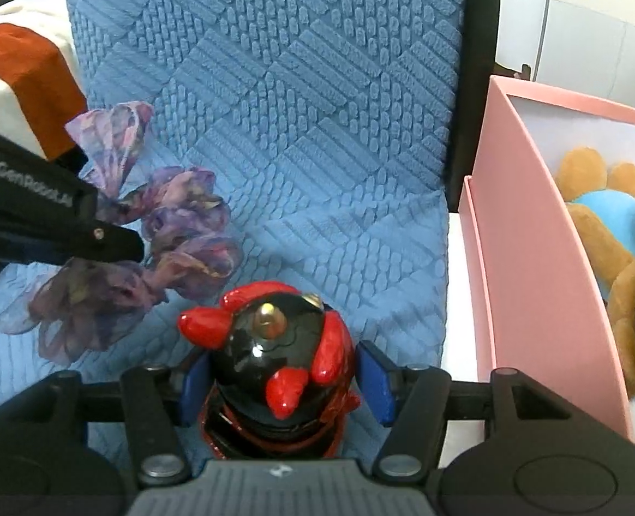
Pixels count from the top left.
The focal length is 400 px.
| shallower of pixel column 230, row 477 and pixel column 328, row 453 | pixel column 230, row 477 |
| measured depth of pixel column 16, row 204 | 11 cm |
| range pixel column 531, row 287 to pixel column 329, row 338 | 10 cm |
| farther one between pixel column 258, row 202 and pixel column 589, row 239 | pixel column 258, row 202 |
